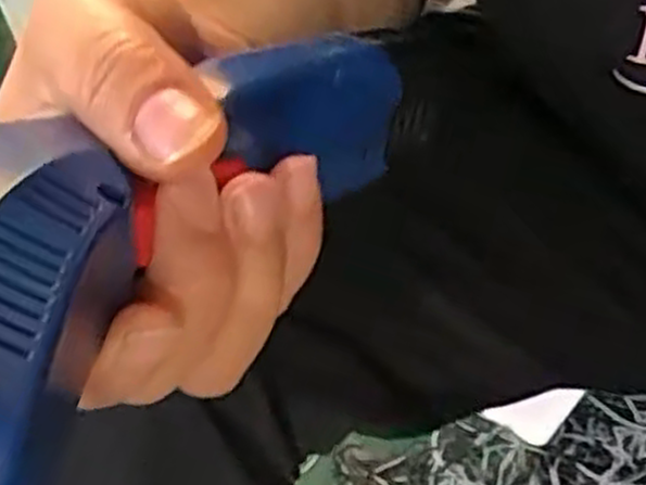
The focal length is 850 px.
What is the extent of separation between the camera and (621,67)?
0.824 ft

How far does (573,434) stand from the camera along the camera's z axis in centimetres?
68.1

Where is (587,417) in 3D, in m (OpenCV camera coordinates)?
(0.203, 0.138, 0.694)

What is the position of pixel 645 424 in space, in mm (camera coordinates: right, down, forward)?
(243, 142, 688)

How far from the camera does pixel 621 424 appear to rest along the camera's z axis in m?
0.688

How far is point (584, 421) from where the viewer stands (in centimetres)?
69.1

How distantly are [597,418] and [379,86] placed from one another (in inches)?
21.27

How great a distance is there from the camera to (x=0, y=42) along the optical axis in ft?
3.471

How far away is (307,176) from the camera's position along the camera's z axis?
19.2 centimetres

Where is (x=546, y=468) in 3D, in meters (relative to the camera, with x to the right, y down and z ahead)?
(0.165, 0.171, 0.661)

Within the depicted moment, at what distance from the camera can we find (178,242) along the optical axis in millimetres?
166

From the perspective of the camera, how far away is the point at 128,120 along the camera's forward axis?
0.515 ft

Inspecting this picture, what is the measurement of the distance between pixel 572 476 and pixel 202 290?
1.808 ft

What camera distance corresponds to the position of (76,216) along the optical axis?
0.455ft
